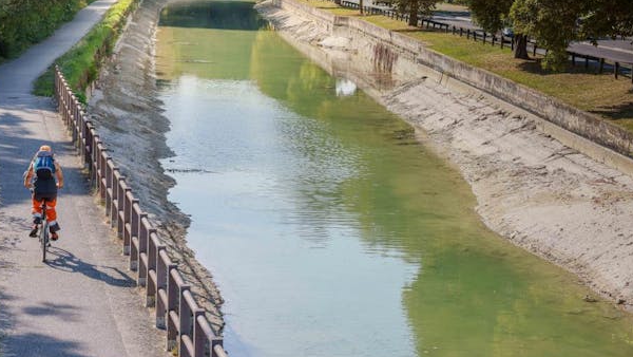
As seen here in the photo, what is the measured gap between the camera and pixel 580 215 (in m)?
28.8

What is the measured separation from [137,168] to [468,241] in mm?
10343

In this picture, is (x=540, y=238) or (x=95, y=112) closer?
(x=540, y=238)

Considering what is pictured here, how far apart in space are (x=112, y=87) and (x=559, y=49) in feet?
66.2

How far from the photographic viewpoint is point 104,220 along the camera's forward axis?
22.5 meters

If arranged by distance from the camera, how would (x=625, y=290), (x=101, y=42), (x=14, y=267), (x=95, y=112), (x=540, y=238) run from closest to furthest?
(x=14, y=267), (x=625, y=290), (x=540, y=238), (x=95, y=112), (x=101, y=42)

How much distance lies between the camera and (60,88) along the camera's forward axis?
35.9 m

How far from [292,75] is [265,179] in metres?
32.0

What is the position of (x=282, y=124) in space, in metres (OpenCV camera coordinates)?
(-1.42, -2.26, 48.12)

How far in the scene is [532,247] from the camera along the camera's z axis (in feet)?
92.8

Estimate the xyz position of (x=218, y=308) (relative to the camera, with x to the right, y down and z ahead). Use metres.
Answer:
(-1.90, 2.53, 22.62)

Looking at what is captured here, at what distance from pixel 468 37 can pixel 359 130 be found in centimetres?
2053

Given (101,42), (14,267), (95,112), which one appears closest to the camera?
(14,267)

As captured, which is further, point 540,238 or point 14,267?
point 540,238

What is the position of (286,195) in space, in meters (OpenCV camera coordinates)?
(-0.88, 0.51, 33.83)

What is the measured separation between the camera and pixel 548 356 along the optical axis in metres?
21.3

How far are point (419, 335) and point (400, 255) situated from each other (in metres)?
5.88

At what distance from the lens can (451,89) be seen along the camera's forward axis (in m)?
53.2

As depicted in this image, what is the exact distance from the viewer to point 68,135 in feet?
103

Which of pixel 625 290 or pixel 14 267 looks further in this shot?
pixel 625 290

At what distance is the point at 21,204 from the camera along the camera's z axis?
23.1 meters

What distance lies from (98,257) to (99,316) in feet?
11.1

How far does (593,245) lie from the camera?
2688 centimetres
